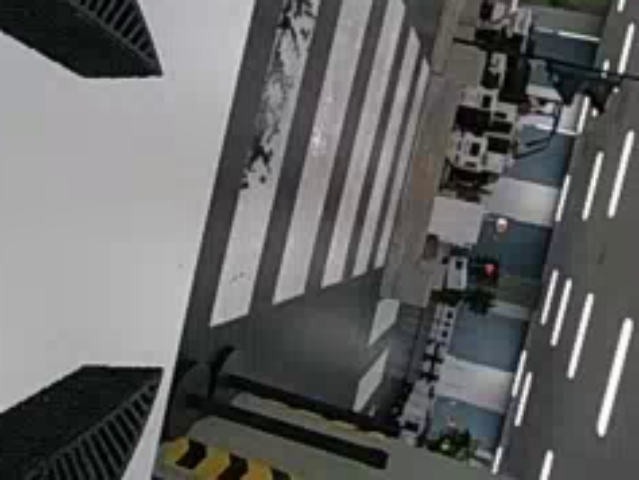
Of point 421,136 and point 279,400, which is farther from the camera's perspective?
point 421,136

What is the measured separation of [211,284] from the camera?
8.279 ft

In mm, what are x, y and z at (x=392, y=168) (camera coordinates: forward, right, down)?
(5570, 705, -688)

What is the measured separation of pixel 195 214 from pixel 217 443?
6.961 ft

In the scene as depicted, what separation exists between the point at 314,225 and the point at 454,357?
1026.6cm

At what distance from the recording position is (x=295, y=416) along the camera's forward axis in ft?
10.119

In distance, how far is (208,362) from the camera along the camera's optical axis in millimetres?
2714

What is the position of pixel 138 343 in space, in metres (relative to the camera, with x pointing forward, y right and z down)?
(0.622, -0.184, 0.106)

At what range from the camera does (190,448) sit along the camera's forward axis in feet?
8.231

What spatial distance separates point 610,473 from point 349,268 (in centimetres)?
316.3

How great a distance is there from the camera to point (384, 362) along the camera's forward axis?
28.392 ft

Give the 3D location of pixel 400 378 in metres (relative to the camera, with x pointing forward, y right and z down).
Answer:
(11.864, 1.655, 2.805)

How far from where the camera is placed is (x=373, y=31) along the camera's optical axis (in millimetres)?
3818

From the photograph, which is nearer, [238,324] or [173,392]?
[173,392]

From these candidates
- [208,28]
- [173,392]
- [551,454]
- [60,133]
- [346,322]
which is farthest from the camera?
[551,454]

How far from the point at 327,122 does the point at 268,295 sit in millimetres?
1057

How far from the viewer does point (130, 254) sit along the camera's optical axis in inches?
22.51

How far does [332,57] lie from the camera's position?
3.241 metres

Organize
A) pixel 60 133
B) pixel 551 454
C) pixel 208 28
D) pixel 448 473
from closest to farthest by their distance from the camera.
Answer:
pixel 60 133 < pixel 208 28 < pixel 448 473 < pixel 551 454

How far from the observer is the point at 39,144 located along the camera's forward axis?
43.3 cm

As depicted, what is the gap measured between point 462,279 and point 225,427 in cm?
1072.0

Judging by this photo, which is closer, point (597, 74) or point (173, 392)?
point (173, 392)

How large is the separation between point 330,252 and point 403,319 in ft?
19.030
